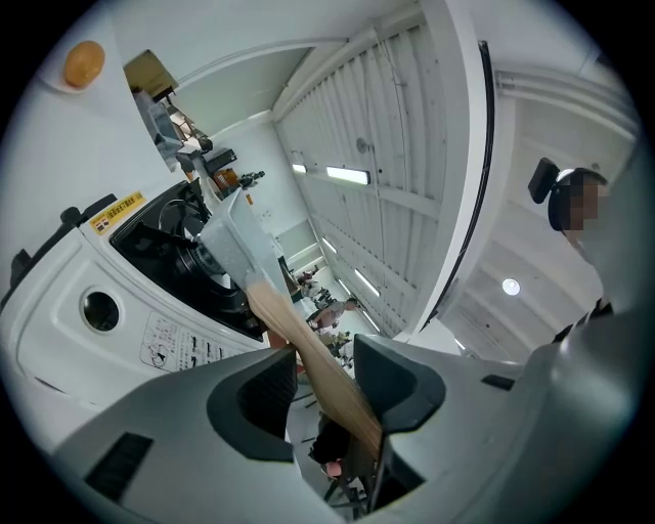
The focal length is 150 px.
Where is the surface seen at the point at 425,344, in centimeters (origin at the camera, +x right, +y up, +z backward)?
(306.6, -262.7, -401.5)

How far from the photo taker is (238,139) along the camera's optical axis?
3707 mm

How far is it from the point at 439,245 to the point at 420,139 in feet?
3.863

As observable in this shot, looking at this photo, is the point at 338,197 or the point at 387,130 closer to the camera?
the point at 387,130

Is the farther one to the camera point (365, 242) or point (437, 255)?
point (365, 242)

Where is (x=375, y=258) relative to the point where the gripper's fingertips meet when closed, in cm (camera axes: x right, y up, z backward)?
(117.3, 11.6, -361.4)

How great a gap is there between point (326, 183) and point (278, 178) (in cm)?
231.1

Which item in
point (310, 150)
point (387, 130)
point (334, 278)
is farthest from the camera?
point (334, 278)

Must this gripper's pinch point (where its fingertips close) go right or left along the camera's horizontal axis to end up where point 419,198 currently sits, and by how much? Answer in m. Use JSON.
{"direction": "right", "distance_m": 1.109}

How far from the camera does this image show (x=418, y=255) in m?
2.314

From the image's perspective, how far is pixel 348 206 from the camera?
3.536m

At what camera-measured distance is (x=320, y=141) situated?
9.416 ft

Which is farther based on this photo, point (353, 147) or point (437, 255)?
point (353, 147)

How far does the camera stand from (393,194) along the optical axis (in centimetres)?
191.7

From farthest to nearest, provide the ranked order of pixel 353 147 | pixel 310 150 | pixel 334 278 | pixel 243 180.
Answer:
pixel 334 278, pixel 243 180, pixel 310 150, pixel 353 147

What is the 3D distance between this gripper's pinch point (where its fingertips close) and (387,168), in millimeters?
2367

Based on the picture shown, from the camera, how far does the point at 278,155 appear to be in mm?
4577

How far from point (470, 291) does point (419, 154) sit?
444.0cm

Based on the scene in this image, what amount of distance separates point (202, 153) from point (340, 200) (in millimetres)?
3944

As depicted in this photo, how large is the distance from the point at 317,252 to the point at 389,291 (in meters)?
3.558

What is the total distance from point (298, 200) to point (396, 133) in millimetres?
4894

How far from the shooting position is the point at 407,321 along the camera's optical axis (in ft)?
12.777

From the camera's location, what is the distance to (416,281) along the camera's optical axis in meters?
2.715

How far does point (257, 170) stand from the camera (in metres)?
4.546

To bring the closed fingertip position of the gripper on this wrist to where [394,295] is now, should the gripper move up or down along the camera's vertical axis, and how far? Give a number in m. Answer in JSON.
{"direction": "down", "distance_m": 0.864}

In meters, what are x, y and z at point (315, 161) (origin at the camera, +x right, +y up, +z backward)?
(-0.305, 2.586, -3.572)

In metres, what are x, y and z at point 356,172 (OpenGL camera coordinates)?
(0.414, 1.260, -1.993)
